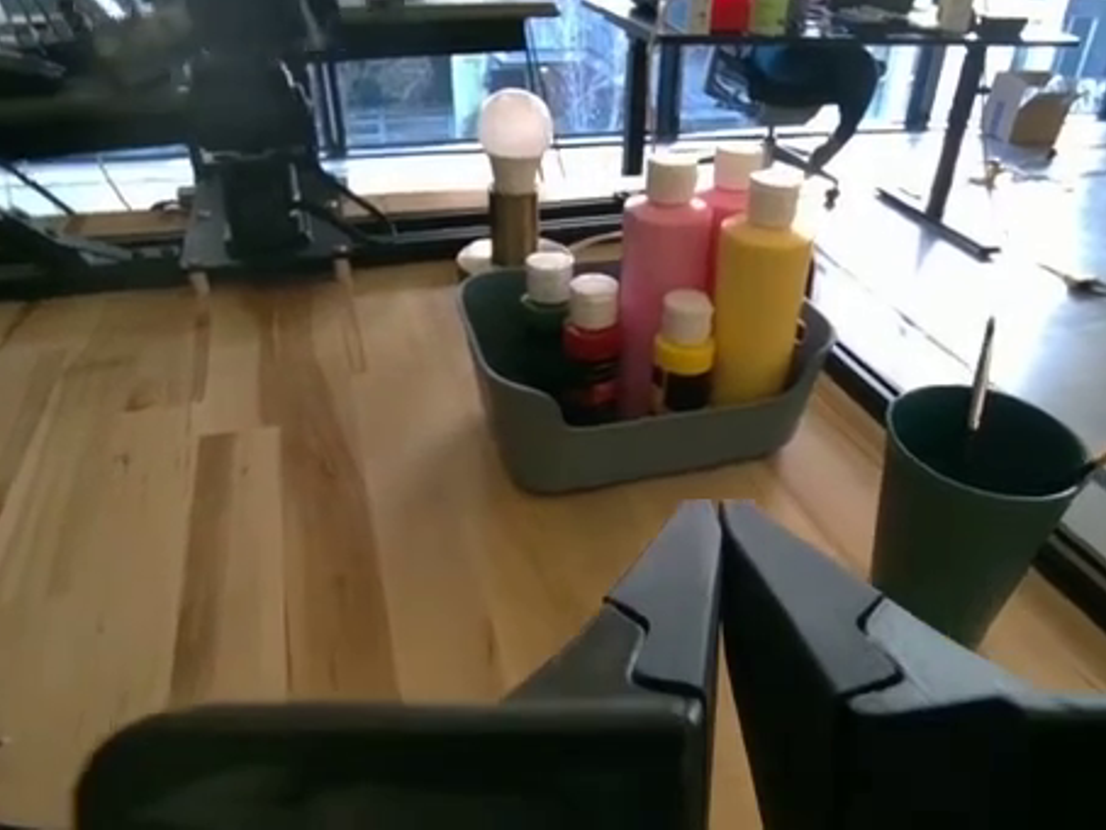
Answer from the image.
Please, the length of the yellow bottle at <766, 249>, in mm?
129 millimetres

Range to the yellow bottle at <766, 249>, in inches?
16.2 inches

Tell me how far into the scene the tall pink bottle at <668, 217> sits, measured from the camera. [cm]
43.1 centimetres

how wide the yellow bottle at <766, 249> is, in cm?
4.6 centimetres

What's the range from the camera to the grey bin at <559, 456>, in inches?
16.5 inches

